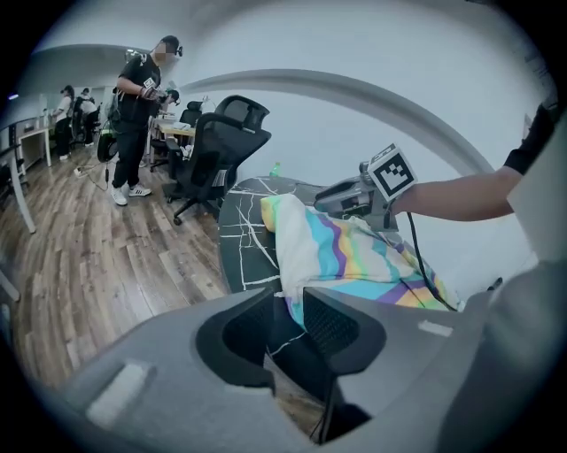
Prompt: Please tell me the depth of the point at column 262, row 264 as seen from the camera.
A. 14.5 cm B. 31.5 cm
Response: A.

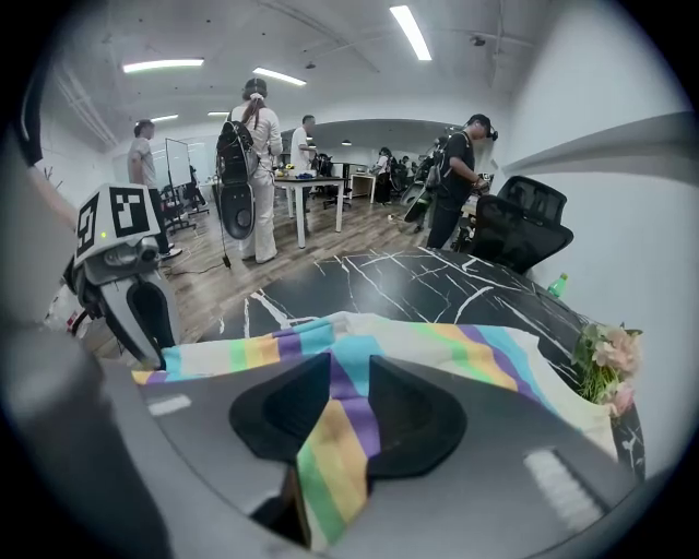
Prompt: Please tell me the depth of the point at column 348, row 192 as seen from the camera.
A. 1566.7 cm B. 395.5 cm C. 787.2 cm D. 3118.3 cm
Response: B.

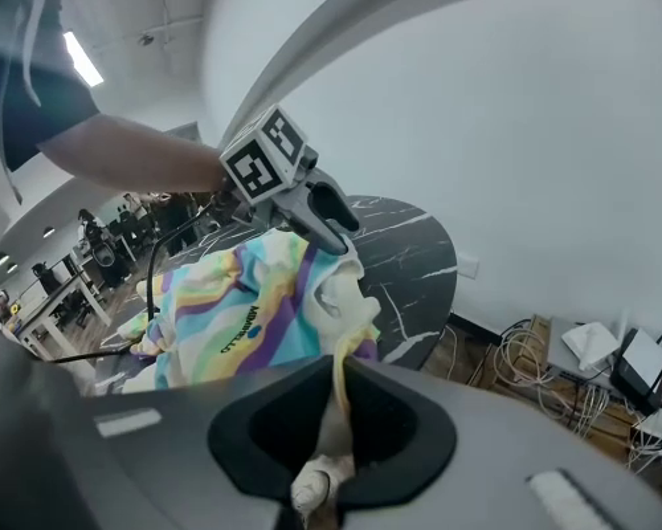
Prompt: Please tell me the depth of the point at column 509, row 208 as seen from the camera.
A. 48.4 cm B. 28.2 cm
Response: A.

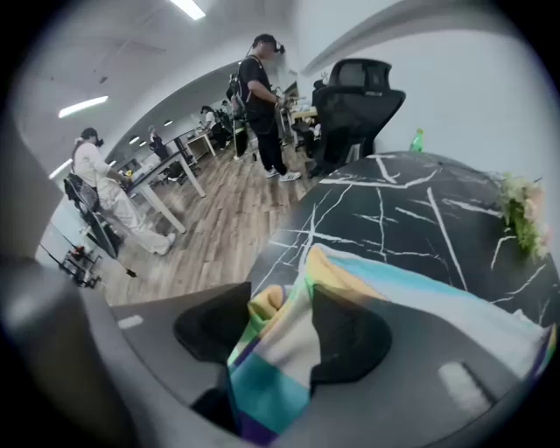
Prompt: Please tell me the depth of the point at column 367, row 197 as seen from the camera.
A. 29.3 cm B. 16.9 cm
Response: B.

